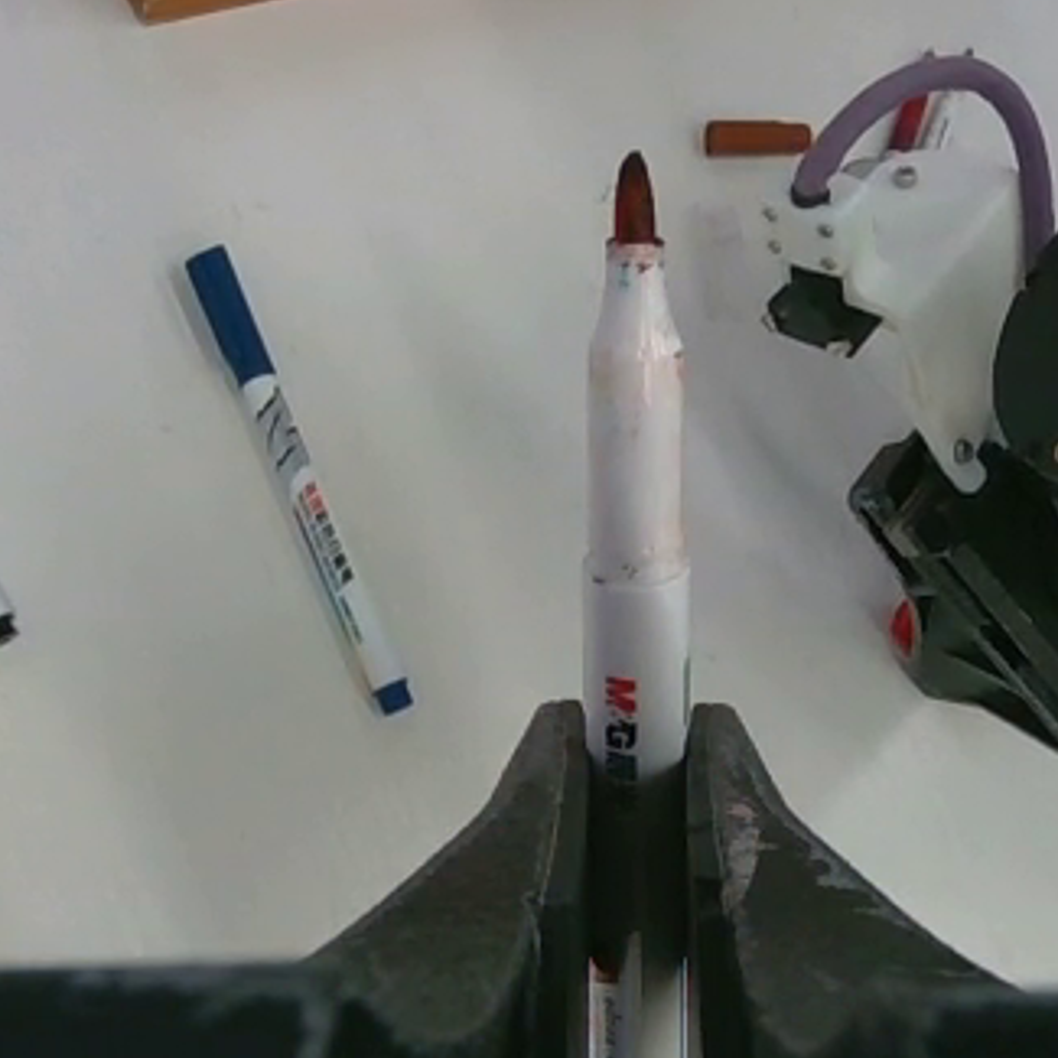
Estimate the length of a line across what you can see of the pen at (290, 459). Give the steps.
Real size: about 13.7 cm
Edges: (202, 252), (397, 711)
Apparent size = sqrt((397 - 202)^2 + (711 - 252)^2) = 499 px
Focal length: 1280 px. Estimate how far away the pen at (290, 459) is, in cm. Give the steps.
Depth = focal length * real size / apparent size = 1280 * 13.7 / 499 = 35.1 cm
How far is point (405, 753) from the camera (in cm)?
34.5
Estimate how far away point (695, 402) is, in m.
0.41
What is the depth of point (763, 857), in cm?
9.6
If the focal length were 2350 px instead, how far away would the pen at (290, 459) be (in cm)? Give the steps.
Depth = focal length * real size / apparent size = 2350 * 13.7 / 499 = 64.5 cm
